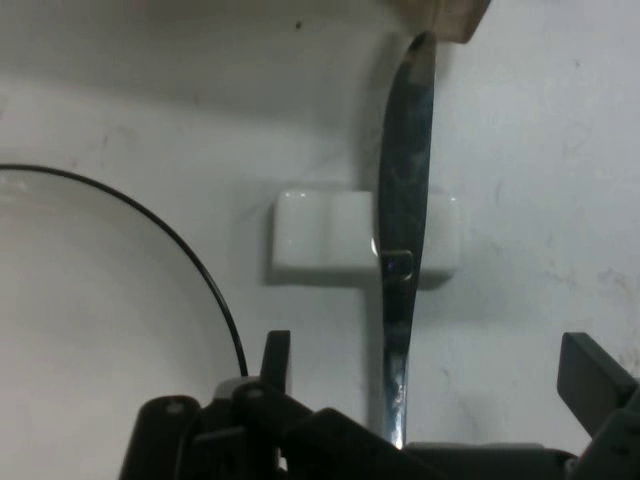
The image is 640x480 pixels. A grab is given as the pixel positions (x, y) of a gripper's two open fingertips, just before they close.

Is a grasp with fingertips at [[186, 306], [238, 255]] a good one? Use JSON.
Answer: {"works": true}

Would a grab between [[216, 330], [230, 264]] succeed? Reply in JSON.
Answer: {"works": false, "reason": "finger_hits_object"}

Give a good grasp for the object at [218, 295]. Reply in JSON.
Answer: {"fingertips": [[193, 313], [253, 281]]}

